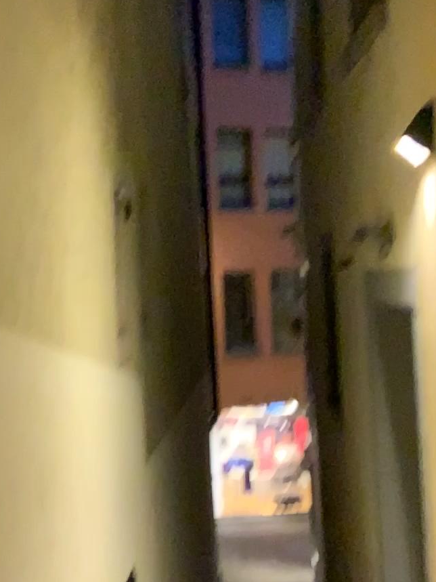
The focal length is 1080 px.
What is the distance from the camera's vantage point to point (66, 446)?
147 inches

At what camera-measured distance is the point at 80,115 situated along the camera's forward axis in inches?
159

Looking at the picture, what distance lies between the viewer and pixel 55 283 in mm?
3570

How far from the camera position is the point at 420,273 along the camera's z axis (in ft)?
14.3

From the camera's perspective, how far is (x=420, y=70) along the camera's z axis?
14.6ft

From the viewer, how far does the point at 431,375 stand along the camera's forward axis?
373cm

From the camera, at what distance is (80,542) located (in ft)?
13.2
